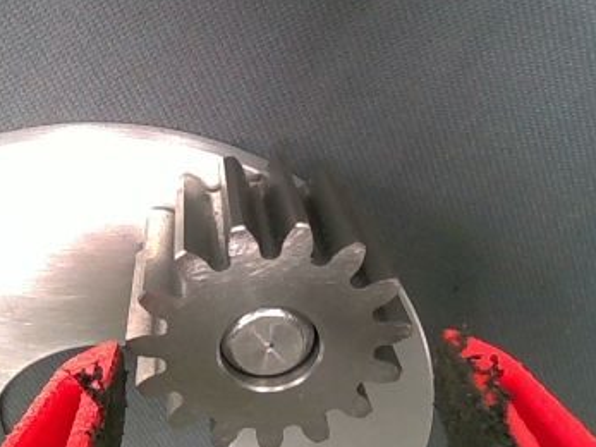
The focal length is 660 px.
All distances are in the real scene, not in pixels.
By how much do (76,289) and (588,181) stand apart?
0.102 meters

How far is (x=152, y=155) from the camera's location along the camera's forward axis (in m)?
0.113

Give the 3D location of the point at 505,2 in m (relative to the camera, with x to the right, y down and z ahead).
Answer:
(0.036, -0.038, 0.116)

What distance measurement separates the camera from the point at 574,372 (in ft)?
0.524

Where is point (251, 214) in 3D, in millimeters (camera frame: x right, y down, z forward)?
(-7, -1, 95)

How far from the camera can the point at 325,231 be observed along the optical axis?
0.096m

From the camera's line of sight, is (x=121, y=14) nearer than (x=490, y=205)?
Yes

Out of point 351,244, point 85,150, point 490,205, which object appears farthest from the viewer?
point 490,205

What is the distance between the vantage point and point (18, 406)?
14.0cm

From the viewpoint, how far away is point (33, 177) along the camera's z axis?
11.1 cm

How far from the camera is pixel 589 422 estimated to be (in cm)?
16.8

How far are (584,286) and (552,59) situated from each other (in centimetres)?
5.2

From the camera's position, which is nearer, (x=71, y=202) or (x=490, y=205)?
(x=71, y=202)

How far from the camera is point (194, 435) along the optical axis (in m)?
0.149

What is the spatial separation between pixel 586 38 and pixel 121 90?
0.084m

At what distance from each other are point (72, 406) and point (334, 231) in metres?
0.042

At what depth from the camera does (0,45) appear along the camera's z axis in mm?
105

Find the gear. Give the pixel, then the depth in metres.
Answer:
[270, 336], 0.096 metres
